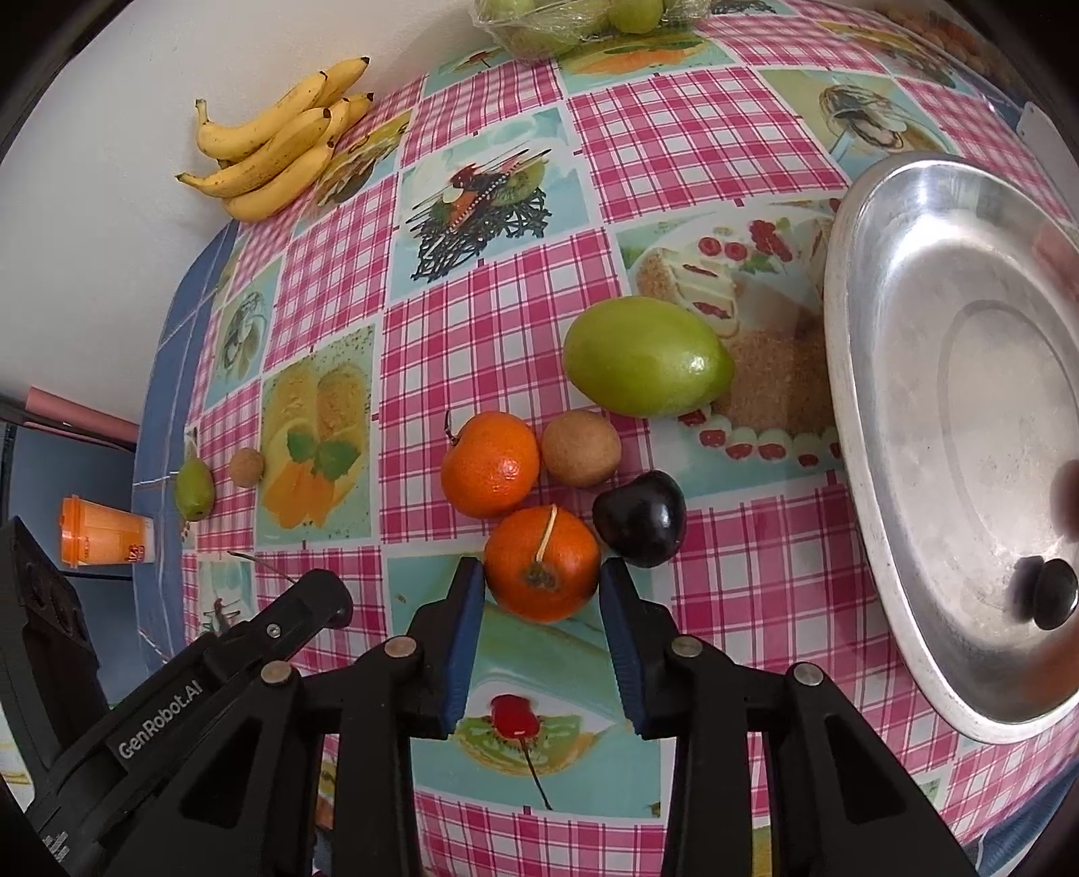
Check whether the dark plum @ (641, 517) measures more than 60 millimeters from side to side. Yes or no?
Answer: No
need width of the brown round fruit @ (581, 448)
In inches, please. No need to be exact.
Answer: Somewhere near 1 inch.
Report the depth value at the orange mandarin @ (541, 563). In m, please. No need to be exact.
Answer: It's roughly 0.12 meters from the lens.
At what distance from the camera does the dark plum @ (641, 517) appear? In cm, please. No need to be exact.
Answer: 12 centimeters.
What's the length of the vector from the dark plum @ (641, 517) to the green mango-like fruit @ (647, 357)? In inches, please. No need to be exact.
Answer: Approximately 2 inches.
